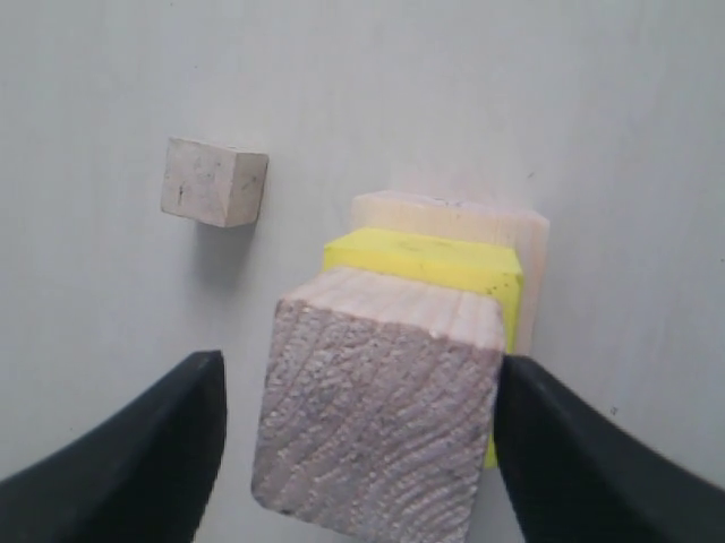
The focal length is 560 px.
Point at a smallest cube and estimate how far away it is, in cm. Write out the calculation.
Position in the image: (213, 182)
Edges: (163, 176), (263, 194)
Span in the image = sqrt((263 - 163)**2 + (194 - 176)**2) = 102 px
Physical span ~ 5.5 cm
Distance = focal length * physical span / span in the image = 560 * 5.5 / 102 = 30.2 cm
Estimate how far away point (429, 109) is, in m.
0.29
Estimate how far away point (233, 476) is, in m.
0.35
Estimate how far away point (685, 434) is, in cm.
28.8
